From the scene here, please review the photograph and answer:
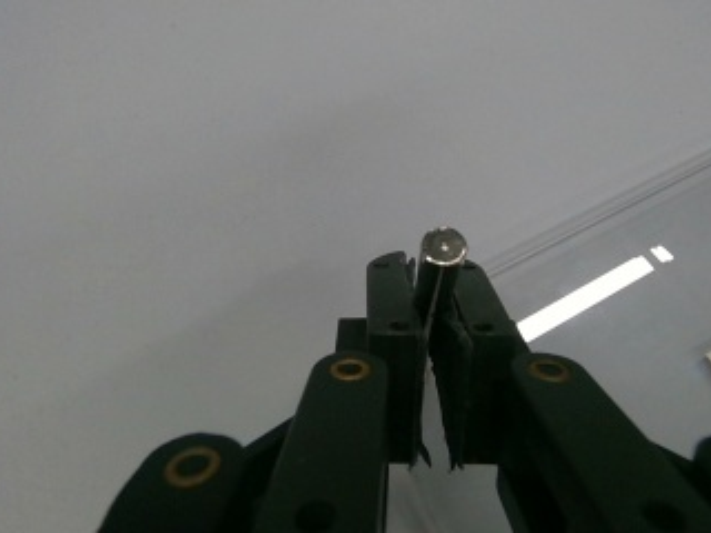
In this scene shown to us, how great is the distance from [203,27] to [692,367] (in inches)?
8.08

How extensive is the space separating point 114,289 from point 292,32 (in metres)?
0.12

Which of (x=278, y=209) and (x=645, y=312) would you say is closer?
(x=645, y=312)

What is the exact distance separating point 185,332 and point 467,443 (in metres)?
0.09

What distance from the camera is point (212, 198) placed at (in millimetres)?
155

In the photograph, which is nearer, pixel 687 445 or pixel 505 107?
pixel 687 445

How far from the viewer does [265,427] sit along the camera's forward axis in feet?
0.40

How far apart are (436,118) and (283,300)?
0.271ft

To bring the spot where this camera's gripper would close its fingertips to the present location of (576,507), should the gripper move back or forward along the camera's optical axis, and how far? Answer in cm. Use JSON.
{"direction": "back", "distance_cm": 6.5}

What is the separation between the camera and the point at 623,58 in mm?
174

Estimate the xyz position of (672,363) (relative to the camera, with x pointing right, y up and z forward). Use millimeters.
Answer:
(83, -25, 123)

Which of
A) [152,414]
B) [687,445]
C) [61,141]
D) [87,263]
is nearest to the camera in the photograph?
[687,445]

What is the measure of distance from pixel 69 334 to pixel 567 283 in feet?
0.46

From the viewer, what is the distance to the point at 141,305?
140 mm

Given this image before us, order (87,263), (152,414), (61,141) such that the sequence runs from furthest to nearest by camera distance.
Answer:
(61,141), (87,263), (152,414)

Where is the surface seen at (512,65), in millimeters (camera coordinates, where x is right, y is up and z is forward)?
(58, 74, 175)

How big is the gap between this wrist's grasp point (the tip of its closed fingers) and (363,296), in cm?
2.8

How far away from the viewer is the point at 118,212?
15.5 centimetres

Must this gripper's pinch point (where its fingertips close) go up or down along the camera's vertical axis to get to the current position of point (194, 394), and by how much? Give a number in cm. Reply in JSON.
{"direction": "down", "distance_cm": 2.7}

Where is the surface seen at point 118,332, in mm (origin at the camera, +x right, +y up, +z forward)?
(-66, -18, 136)

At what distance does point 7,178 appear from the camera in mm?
163

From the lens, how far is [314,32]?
0.19m

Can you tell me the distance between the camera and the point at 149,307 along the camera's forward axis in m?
0.14

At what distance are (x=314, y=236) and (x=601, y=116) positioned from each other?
0.351 ft

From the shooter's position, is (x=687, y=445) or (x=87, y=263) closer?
(x=687, y=445)

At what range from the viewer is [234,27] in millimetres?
192

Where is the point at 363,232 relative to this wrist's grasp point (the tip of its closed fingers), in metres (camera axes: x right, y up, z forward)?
(-0.011, 0.017, 0.035)
